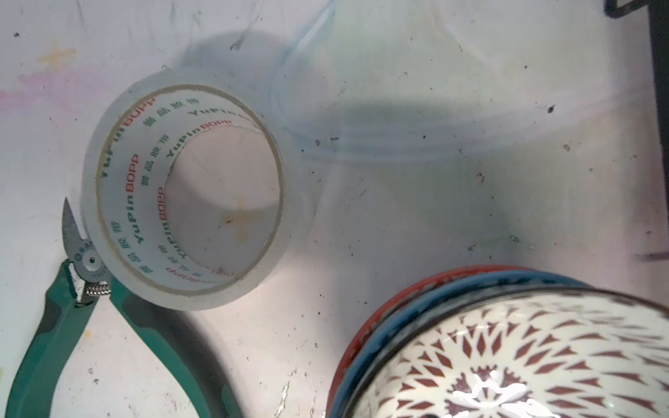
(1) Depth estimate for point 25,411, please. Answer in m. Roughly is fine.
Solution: around 0.16 meters
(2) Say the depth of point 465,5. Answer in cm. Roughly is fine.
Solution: around 17 centimeters
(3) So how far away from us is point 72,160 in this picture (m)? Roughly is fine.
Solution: around 0.19 meters
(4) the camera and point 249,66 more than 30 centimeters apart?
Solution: no
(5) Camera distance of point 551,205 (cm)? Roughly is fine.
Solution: around 16 centimeters
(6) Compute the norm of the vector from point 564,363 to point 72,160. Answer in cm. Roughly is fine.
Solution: around 26 centimeters
